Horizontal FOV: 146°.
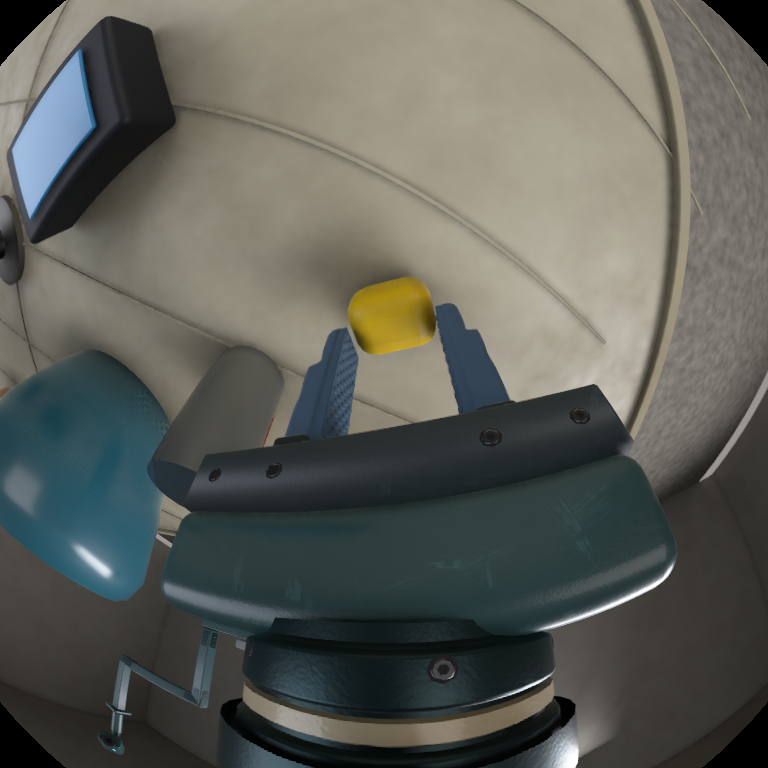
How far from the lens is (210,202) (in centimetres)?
12.8

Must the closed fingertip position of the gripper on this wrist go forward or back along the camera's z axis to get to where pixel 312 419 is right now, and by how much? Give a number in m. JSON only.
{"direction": "back", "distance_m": 0.052}

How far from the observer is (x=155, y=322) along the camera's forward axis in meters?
0.17

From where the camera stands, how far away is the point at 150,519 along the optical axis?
0.17 meters

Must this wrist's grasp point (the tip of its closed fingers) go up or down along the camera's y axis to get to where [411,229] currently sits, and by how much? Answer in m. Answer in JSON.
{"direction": "up", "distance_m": 0.055}

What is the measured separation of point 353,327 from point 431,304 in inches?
1.59

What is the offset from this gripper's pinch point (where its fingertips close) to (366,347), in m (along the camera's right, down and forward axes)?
(-0.014, 0.007, 0.002)

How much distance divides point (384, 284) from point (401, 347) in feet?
0.11

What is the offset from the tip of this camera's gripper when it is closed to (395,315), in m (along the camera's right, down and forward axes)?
(0.000, -0.006, -0.011)

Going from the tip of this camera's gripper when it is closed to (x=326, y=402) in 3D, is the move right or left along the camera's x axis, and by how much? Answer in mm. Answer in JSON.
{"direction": "left", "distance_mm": 26}

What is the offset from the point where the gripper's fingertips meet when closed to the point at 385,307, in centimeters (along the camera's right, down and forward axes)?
(-0.5, -1.0, -1.2)

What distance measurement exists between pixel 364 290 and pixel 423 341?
0.04 meters

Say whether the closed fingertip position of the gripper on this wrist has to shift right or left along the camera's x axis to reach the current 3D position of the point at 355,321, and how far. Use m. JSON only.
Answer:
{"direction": "left", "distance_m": 0.019}

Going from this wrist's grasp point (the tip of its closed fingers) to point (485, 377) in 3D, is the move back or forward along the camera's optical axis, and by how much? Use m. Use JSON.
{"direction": "back", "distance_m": 0.060}

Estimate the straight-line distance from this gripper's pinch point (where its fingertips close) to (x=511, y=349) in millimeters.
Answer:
88

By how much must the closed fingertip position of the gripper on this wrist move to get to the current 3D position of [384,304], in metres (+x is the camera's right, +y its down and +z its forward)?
(-0.005, -0.012, -0.012)

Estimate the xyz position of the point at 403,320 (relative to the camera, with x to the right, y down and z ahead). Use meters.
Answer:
(0.009, -0.030, 0.141)

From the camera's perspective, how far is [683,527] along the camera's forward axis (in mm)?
1756

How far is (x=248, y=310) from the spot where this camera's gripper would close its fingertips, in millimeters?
96

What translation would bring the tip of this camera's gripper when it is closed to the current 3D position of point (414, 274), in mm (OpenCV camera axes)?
(11, -35, 8)
